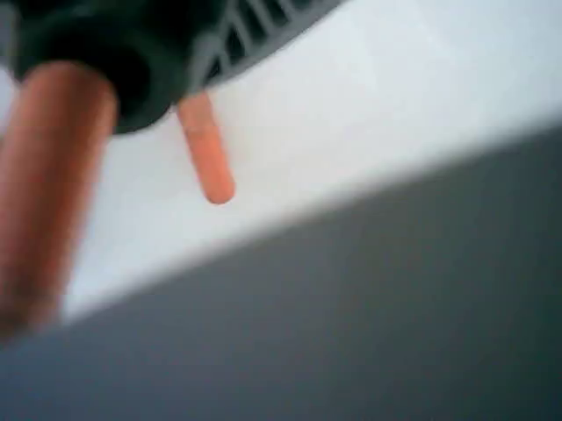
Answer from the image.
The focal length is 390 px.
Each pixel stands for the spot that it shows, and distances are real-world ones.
Between the spot at pixel (119, 281) and the spot at pixel (138, 274), the distance is 0.01 meters.
The z-distance from the camera to the spot at pixel (132, 282) is 0.23 meters.
Measured from the camera, the spot at pixel (119, 281) is 0.23 meters away.
The range from the camera to the spot at pixel (159, 243) is 0.25 meters.
The range from the camera to the spot at pixel (138, 274) is 0.24 meters.
In the real scene, the spot at pixel (132, 282) and the spot at pixel (159, 243) are separated by 0.03 meters, point to point.
